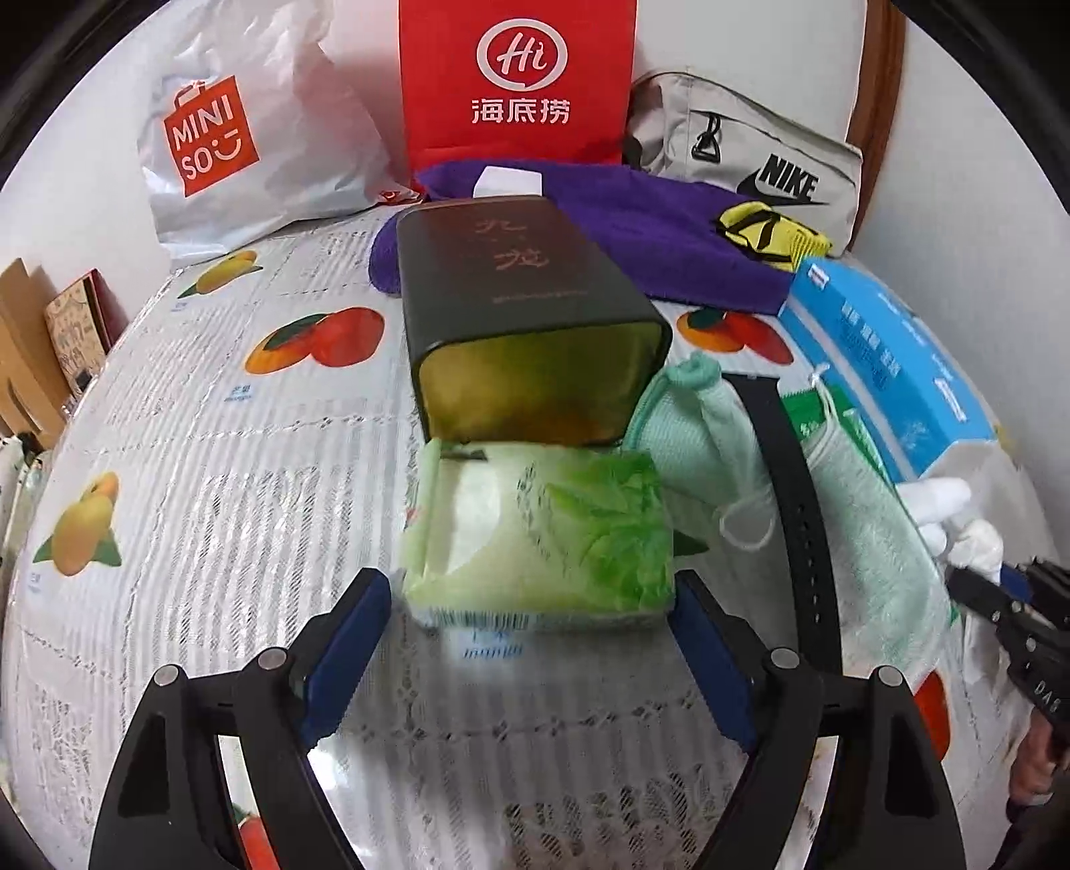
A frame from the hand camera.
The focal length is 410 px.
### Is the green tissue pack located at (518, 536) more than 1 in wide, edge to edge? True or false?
True.

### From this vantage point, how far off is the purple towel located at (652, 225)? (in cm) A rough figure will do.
31 cm.

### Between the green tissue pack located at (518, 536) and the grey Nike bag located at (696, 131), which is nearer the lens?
The green tissue pack.

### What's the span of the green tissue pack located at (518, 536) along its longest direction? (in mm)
73 mm.

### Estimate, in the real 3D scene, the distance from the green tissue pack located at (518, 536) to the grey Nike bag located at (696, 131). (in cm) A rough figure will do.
47 cm.

